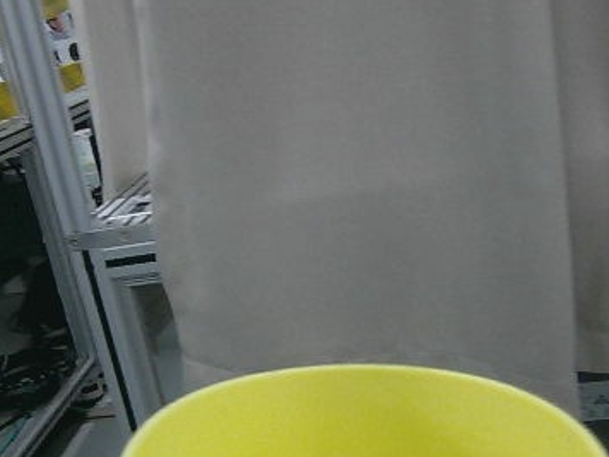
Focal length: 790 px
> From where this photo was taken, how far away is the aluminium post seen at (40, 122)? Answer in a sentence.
The camera is 843 millimeters from the aluminium post seen at (40, 122).
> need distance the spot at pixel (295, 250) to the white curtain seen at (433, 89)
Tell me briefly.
~224 millimeters
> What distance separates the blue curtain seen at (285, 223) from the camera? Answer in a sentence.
I don't see any blue curtain in this image.
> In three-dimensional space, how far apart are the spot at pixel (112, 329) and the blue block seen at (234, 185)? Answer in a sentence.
There isn't a blue block in this view.
